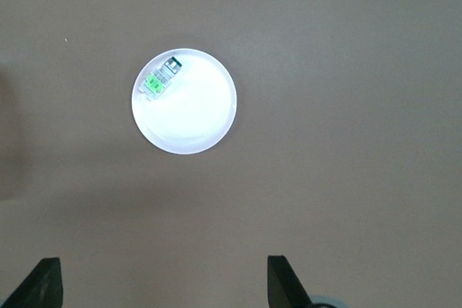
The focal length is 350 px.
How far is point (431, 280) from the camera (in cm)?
64.8
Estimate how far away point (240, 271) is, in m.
0.662
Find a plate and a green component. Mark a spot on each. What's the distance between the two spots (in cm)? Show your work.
Plate: at (192, 114), depth ≈ 62.9 cm
Green component: at (154, 85), depth ≈ 59.8 cm
Gap in the image plane ≈ 8.1 cm
Depth gap = 62.9 − 59.8 = 3.1 cm
Distance = √(gap in the image plane² + depth gap²) = √(8.1² + 3.1²) = 8.7 cm
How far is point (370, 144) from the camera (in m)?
0.623
